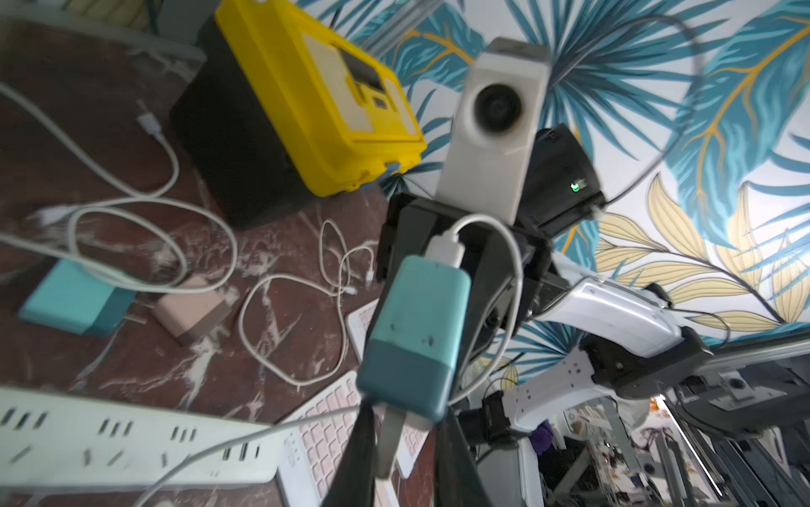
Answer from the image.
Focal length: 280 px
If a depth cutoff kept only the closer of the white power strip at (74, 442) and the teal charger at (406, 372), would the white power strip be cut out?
Yes.
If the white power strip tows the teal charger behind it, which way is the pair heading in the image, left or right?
Left.
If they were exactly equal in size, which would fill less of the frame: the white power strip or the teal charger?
The white power strip.
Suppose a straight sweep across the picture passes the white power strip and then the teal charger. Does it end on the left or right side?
Right.
